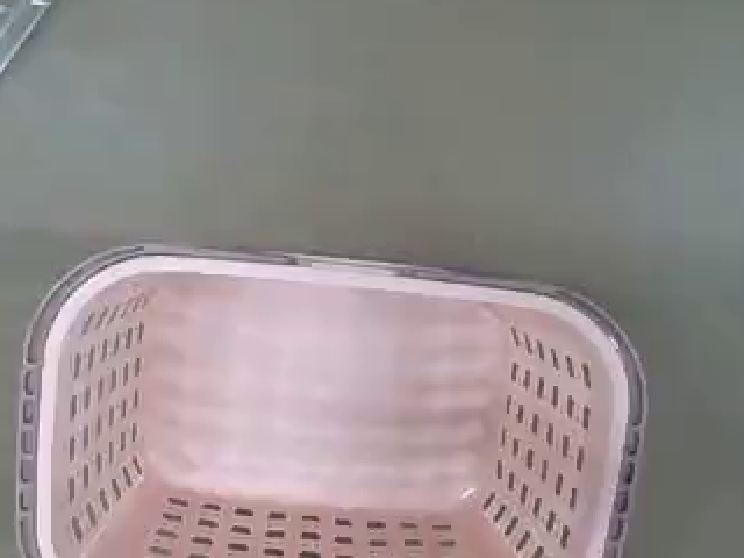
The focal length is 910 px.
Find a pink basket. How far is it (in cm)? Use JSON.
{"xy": [289, 452], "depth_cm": 61.2}
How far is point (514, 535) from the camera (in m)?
0.543
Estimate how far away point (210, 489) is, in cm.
61.4
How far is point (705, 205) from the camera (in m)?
0.587
